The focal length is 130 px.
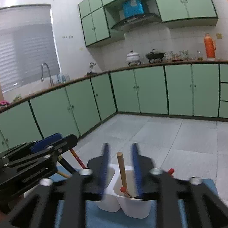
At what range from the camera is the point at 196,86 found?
1381mm

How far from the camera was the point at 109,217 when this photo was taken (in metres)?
0.260

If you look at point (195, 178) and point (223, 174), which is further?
point (223, 174)

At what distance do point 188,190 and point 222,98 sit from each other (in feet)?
5.701

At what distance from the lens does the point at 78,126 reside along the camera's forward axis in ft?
5.631

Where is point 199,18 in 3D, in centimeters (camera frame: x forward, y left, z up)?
(106.3, -105.8, 121.1)

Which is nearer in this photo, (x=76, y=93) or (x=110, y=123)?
(x=76, y=93)

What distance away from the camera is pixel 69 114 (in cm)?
160.1

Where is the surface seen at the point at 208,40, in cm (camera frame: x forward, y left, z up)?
(108.0, -112.1, 88.4)

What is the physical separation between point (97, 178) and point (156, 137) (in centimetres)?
146.0

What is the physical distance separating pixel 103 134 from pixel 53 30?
76.57 inches

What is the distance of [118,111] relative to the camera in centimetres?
238.1

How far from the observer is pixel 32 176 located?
9.5cm

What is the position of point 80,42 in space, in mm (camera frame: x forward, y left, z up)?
(2248, 665, 1389)

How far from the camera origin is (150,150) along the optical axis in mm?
1249

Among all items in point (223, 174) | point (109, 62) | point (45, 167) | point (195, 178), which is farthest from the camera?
point (109, 62)

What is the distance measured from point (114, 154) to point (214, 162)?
98.3 centimetres

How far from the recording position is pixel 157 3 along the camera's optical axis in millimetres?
1245

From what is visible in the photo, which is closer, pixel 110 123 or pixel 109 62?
pixel 110 123

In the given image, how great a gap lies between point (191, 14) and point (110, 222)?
6.532ft

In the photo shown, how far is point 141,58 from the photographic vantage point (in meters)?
2.247

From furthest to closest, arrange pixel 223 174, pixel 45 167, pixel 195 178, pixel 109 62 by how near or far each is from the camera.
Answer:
pixel 109 62
pixel 223 174
pixel 45 167
pixel 195 178

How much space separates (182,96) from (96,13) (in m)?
2.060
